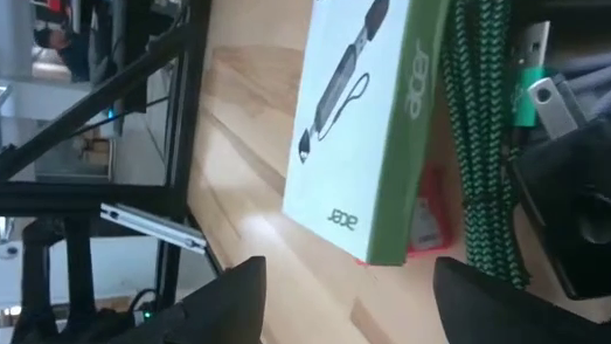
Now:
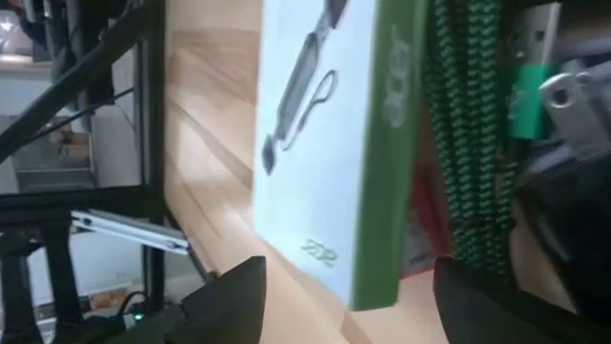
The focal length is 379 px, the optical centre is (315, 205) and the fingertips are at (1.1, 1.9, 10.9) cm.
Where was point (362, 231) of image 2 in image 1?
[382, 198]
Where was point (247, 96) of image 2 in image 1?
[280, 104]
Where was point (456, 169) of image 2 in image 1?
[469, 152]
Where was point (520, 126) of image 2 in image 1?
[521, 117]
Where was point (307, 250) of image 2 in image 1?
[332, 220]
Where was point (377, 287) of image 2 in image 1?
[390, 247]
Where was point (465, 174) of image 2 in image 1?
[477, 156]
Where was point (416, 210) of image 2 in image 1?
[427, 198]
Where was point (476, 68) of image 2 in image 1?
[486, 70]
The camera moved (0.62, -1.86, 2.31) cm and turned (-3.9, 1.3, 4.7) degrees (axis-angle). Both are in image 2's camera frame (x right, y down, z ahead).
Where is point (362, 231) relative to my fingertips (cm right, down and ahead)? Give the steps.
Match in image 1: (382, 198)
Lens distortion: small
Corrected for the turn = (382, 198) rotated by (3.9, -1.3, -4.7) degrees = (372, 167)
Parallax in y = 167 - 231 = -64 px
Pixels from centre = 167 - 205 = -38 px
Depth = (focal length × move down - pixels from centre × move ahead) / parallax = (379 × (-1.86) - (-38) × 2.31) / (-64) = (-704.94 - (-87.78)) / (-64) = -617.16 / (-64) = 9.6 cm
Right of the camera = (x - centre x) × depth / focal length = (362 - 315) × 9.6 / 379 = 1.2 cm
Down from the camera = (y - centre y) × depth / focal length = (231 - 205) × 9.6 / 379 = 0.7 cm
From the fingertips = (right, down, depth) - fingertips = (1.2, 0.7, 9.6) - (1.1, 1.9, 10.9) = (0.1, -1.2, -1.3) cm
Between the fingers? maybe
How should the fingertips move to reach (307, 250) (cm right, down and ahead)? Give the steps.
Match in image 1: (332, 220)
Lens distortion: small
Corrected for the turn = (332, 220) rotated by (3.9, -1.3, -4.7) degrees = (324, 193)
Parallax in y = 193 - 250 = -57 px
Pixels from centre = 193 - 205 = -12 px
Depth = (focal length × move down - pixels from centre × move ahead) / parallax = (379 × (-1.86) - (-12) × 2.31) / (-57) = (-704.94 - (-27.72)) / (-57) = -677.22 / (-57) = 11.9 cm
Right of the camera = (x - centre x) × depth / focal length = (307 - 315) × 11.9 / 379 = -0.3 cm
Down from the camera = (y - centre y) × depth / focal length = (250 - 205) × 11.9 / 379 = 1.4 cm
From the fingertips = (right, down, depth) - fingertips = (-0.3, 1.4, 11.9) - (1.1, 1.9, 10.9) = (-1.4, -0.5, 1.0) cm
Between the fingers? maybe
